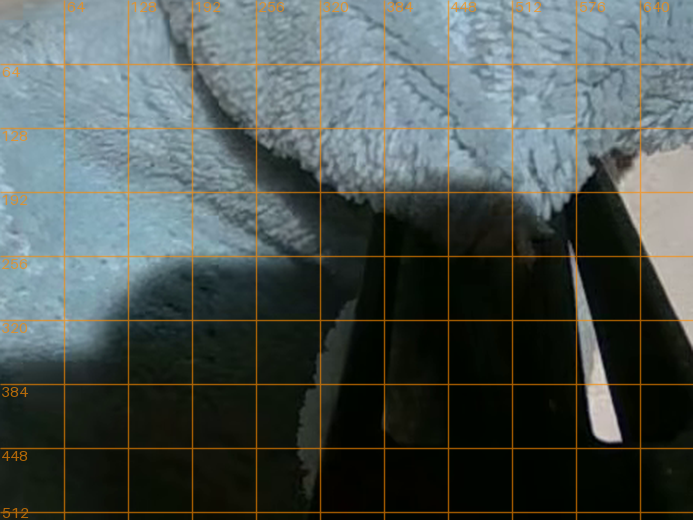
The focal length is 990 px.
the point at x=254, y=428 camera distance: 15 cm
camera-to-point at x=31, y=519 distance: 15 cm
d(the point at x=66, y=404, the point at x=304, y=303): 4 cm
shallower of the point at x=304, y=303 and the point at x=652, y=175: The point at x=304, y=303
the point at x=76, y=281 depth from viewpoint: 15 cm
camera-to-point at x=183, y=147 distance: 15 cm
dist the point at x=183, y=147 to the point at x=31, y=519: 6 cm
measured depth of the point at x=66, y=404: 15 cm
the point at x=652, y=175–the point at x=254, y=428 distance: 9 cm
